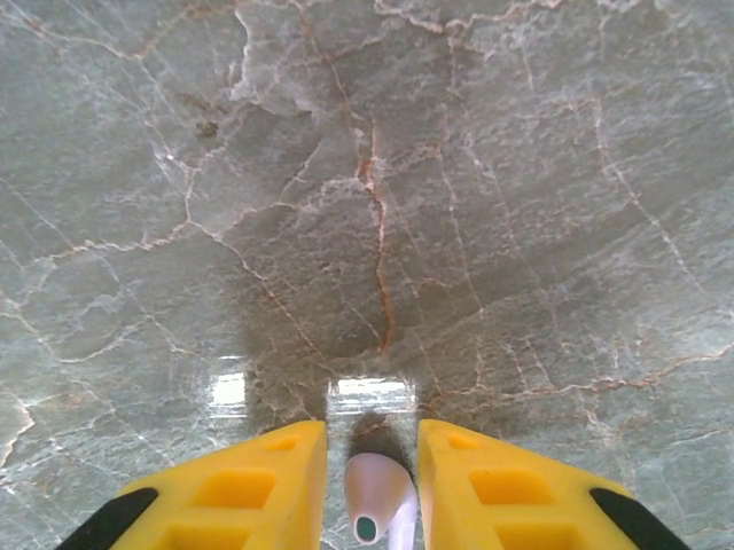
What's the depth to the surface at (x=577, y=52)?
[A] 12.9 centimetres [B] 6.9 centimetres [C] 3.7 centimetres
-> B
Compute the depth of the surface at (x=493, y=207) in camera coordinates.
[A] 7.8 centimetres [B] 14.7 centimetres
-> A
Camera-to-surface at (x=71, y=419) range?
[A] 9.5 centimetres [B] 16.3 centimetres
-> A
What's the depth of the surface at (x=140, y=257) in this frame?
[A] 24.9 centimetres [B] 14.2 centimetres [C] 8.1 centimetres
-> C
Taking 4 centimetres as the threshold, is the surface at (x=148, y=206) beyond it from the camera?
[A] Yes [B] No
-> A
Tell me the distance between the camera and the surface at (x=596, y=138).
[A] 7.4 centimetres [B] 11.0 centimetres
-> A
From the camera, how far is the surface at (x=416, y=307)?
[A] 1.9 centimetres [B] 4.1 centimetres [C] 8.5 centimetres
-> C
